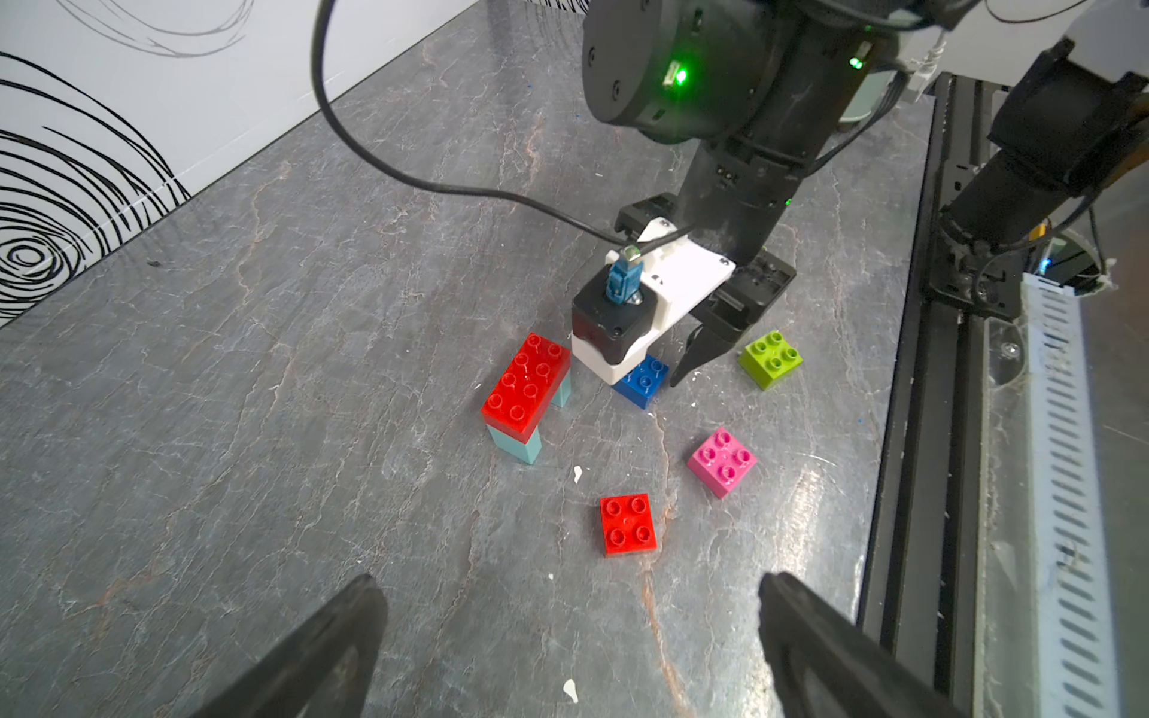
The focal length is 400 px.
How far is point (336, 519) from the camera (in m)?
0.276
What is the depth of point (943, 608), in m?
0.247
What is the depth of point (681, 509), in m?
0.276
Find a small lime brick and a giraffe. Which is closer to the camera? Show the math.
Small lime brick: at (771, 359), depth ≈ 30.6 cm
Giraffe: at (525, 385), depth ≈ 26.2 cm
Depths: 26.2 < 30.6
Answer: giraffe
